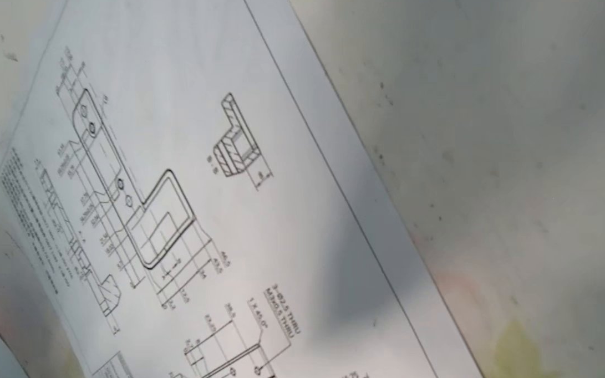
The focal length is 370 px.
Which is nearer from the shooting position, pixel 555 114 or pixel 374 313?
pixel 555 114

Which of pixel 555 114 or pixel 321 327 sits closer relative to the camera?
pixel 555 114

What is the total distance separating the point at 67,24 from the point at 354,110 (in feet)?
0.451

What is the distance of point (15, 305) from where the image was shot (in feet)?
0.891

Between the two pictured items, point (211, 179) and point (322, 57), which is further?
point (211, 179)

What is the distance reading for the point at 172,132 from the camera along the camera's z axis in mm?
153

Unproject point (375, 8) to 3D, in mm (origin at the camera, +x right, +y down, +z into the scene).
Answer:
(19, -41, 98)

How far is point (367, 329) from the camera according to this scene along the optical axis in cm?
10.5

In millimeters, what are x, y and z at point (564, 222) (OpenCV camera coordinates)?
(56, 6, 71)

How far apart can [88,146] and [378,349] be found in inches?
5.99

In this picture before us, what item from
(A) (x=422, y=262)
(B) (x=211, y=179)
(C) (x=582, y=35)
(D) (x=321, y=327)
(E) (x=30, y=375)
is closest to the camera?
(C) (x=582, y=35)

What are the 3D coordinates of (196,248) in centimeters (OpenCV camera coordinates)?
(-3.8, 2.2, 15.1)

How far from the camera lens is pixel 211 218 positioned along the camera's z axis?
0.144 meters

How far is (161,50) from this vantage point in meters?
0.152

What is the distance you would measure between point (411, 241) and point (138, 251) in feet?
0.419

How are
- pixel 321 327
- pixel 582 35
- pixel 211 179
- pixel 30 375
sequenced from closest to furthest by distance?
pixel 582 35 → pixel 321 327 → pixel 211 179 → pixel 30 375

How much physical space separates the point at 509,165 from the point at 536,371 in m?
0.047

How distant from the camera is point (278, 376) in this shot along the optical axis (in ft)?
0.427

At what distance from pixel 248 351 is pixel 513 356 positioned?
0.312ft

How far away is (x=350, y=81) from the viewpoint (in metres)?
0.104

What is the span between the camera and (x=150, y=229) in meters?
0.170

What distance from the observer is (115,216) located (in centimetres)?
18.5
